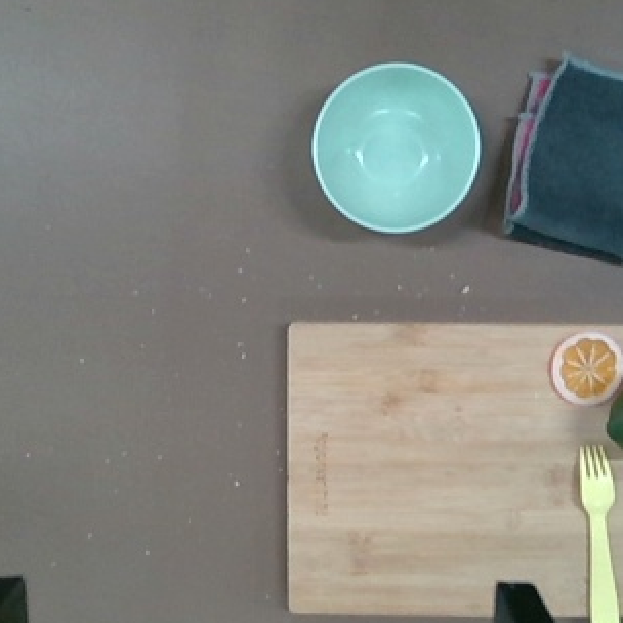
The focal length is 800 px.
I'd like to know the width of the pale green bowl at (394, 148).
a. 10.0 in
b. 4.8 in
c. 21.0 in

b.

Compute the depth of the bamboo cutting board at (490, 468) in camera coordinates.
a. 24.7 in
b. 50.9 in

a.

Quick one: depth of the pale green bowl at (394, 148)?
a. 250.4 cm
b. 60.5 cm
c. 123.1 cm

b.

